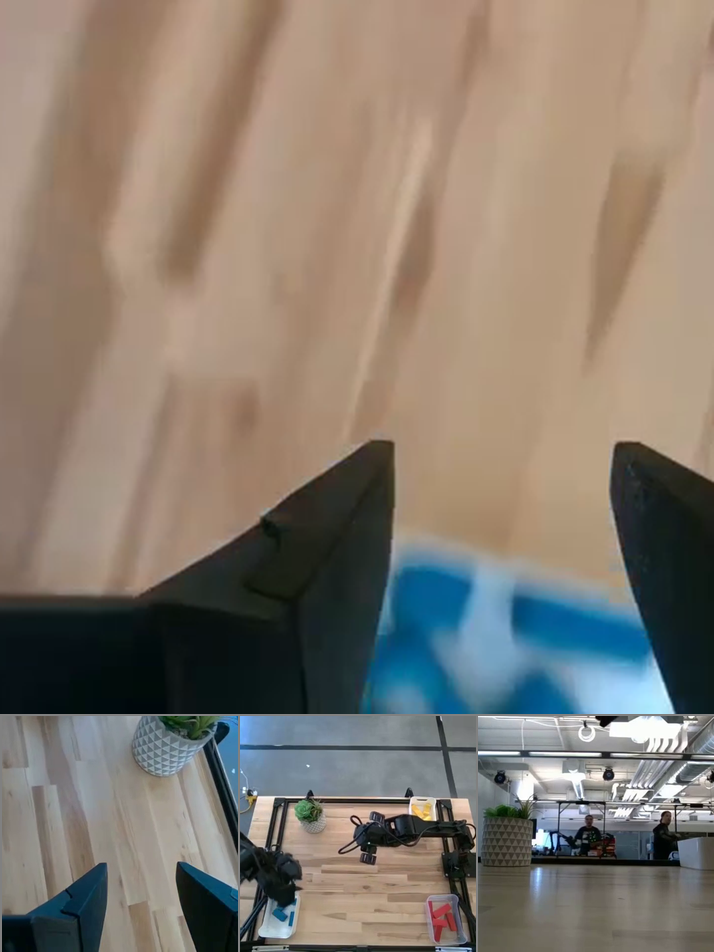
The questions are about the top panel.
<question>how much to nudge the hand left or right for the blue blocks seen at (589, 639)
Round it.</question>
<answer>I'd say 2 in right.</answer>
